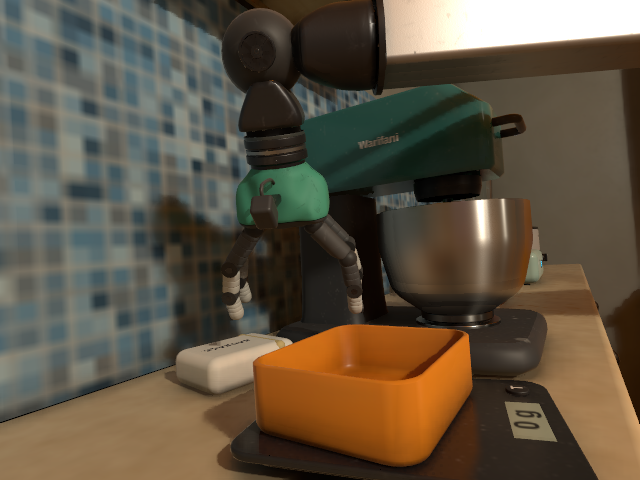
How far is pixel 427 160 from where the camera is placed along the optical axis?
0.50 meters

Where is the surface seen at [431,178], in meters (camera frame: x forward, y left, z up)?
(0.511, -0.146, 0.080)

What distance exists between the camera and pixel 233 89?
2.270 ft

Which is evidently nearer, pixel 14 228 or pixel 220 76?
pixel 14 228

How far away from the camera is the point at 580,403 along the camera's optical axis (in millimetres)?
335

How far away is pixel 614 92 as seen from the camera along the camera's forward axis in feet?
6.04

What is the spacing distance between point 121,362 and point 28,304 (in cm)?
12.9

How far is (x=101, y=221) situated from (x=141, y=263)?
0.07 metres

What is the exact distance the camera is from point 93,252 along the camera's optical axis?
1.538 ft

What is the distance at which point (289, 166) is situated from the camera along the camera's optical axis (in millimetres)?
364

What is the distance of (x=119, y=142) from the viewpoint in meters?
0.51

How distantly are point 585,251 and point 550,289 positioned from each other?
110.1cm

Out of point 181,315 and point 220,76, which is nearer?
point 181,315

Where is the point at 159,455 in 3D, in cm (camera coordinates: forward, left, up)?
(29.5, 12.1, -16.2)

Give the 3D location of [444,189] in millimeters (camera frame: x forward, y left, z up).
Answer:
(504, -160, 65)

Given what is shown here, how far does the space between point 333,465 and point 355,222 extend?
385 mm

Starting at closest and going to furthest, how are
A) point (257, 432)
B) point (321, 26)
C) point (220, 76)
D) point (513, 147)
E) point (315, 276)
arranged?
point (257, 432), point (321, 26), point (315, 276), point (220, 76), point (513, 147)

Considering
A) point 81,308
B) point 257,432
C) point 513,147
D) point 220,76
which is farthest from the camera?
point 513,147

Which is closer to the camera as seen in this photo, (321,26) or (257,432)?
(257,432)

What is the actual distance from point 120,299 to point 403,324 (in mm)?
372

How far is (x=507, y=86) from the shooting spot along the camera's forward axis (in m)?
2.08

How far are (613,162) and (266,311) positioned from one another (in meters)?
1.93

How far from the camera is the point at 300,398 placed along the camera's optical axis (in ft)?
0.84
